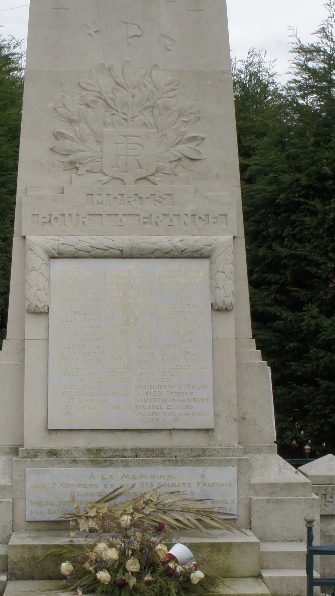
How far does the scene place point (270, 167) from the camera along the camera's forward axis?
11153 millimetres

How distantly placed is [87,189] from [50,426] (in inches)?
69.7

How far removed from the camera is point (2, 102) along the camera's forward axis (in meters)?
11.4

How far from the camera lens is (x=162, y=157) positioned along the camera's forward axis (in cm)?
656

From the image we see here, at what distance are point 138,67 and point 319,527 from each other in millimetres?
3665

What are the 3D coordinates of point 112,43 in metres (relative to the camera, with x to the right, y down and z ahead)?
(-0.42, -1.94, 6.62)

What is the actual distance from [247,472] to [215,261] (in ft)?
5.01

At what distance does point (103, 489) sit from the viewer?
5881mm

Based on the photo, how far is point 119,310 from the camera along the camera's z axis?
20.4 ft

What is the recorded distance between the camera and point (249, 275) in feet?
38.6

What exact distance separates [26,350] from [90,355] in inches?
18.3

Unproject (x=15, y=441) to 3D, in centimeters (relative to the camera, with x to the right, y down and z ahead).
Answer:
(-111, 104, 628)

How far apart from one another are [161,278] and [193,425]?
1083 mm

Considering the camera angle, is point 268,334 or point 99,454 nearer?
point 99,454

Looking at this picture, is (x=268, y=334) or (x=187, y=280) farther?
(x=268, y=334)

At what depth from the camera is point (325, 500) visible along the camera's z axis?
6.98 m

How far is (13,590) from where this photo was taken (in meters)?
5.21

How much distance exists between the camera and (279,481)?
19.8ft

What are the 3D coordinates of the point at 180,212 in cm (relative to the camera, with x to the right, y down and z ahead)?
(9, -63, 645)

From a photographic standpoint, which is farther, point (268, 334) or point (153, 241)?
point (268, 334)

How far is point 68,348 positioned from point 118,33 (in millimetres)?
2448
